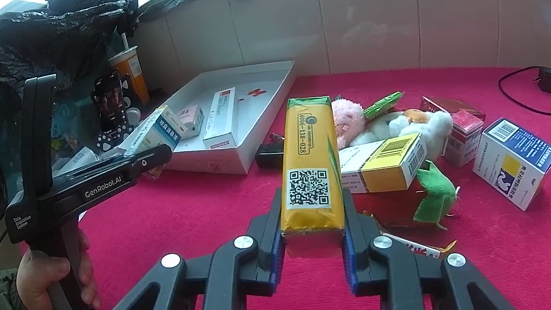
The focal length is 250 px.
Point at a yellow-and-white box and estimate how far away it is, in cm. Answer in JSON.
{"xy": [383, 169], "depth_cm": 16.6}
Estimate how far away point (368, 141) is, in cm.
25.1
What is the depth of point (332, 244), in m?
0.091
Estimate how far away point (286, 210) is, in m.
0.090
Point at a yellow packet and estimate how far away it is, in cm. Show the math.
Location: (312, 161)
Endpoints: (282, 176), (340, 176)
Apparent span = 340 - 282 = 58 px
Physical span ≈ 2.4 cm
Depth = focal length × physical span / apparent span = 250 × 2.4 / 58 = 10.3 cm
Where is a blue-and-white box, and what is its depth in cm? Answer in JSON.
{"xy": [515, 165], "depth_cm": 16.5}
